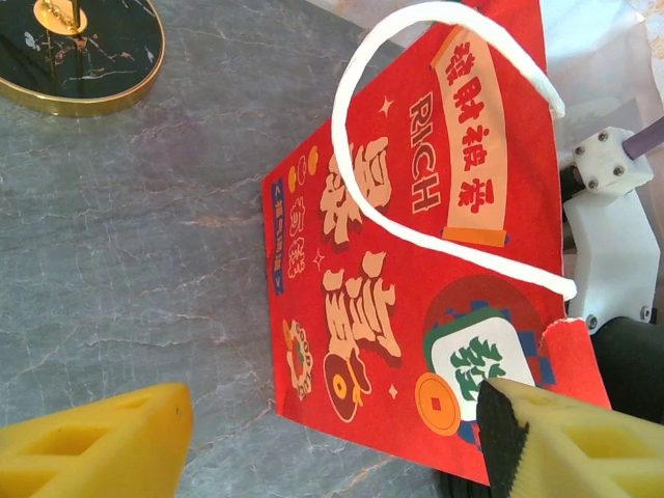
is the spot at pixel (128,46) nearer to camera compared to the spot at pixel (48,427)
Reply YES or NO.
=> NO
Give the depth of the spot at pixel (266,50) relative to the camera.
=> 44.2 centimetres
how far is it the spot at pixel (266,50) to the spot at pixel (84,50)
=> 18.3 centimetres
Which one is more distant from the lens: the spot at pixel (84,50) or the spot at pixel (389,455)?
=> The spot at pixel (389,455)
